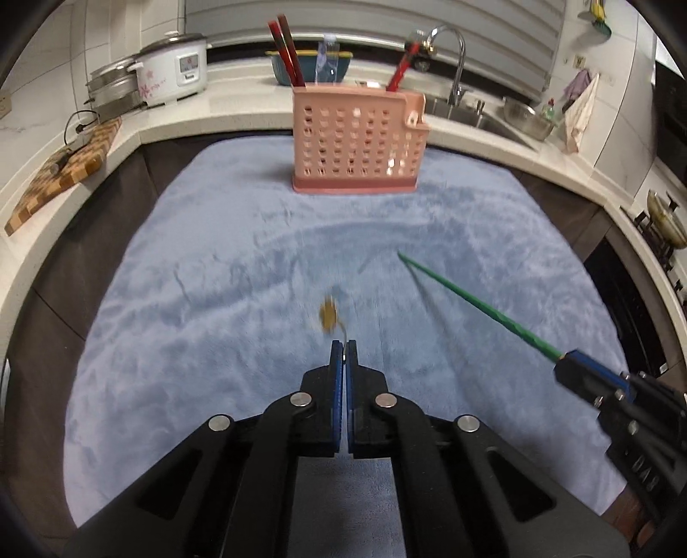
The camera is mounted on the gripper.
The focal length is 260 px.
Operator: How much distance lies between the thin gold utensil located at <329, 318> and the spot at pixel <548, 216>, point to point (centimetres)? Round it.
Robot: 89cm
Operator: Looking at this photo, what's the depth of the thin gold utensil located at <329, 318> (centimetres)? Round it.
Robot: 23cm
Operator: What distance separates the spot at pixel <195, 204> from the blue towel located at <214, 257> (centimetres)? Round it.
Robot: 12cm
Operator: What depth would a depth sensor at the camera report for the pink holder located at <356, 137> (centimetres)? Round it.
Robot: 29cm
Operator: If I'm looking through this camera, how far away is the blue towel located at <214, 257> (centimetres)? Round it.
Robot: 26cm
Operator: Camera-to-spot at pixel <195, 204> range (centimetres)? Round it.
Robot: 31cm
